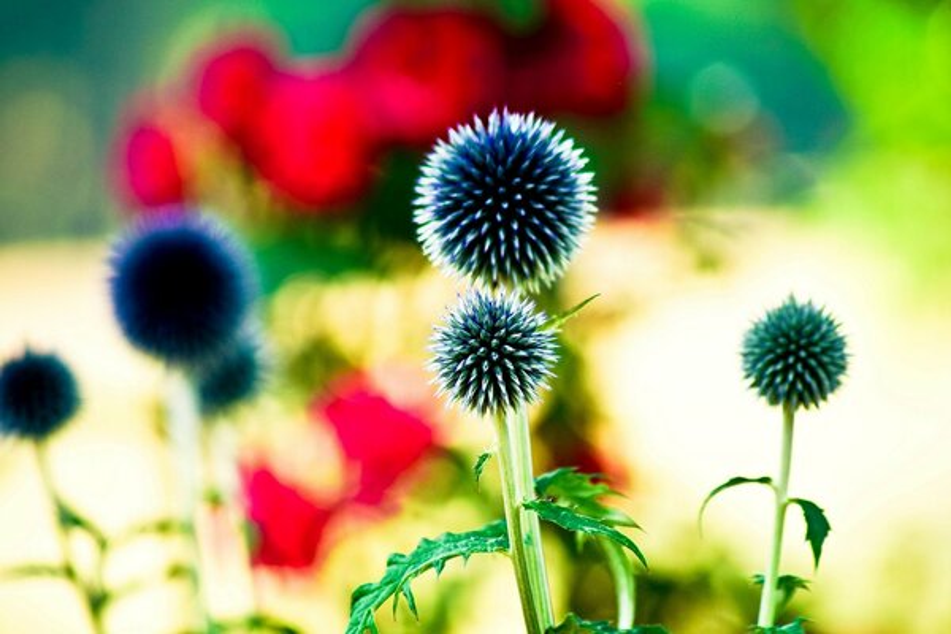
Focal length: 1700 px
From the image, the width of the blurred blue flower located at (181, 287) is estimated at 46 millimeters.
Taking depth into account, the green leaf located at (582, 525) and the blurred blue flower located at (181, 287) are 273 millimeters apart.
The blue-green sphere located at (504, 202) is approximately 40 millimeters in width.
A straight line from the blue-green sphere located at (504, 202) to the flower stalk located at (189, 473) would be 138 millimeters long.
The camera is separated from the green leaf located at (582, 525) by 311 millimeters.
